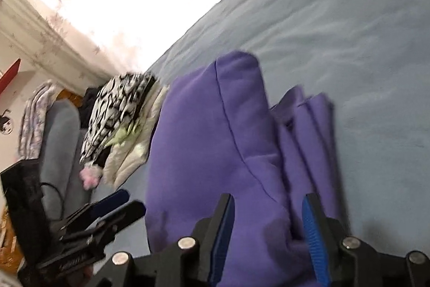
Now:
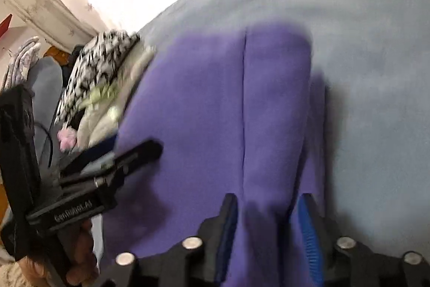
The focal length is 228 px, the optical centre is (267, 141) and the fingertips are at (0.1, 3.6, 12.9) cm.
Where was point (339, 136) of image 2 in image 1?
[346, 149]
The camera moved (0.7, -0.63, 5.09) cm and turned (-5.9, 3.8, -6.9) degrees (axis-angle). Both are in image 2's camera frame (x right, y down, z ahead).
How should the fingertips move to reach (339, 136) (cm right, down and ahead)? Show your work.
Same point in image 1: (346, 149)
Lens distortion: too large to triangulate
Depth ~ 19.0 cm
Right of the camera = (x - centre x) * depth / focal length = (339 - 267) * 19.0 / 228 = 6.0 cm
Down from the camera = (y - centre y) * depth / focal length = (136 - 141) * 19.0 / 228 = -0.4 cm
Offset = (right, down, depth) - fingertips = (6.0, -0.4, 19.0) - (0.1, 3.6, 12.9) = (5.9, -4.0, 6.1) cm
Between the fingers? no
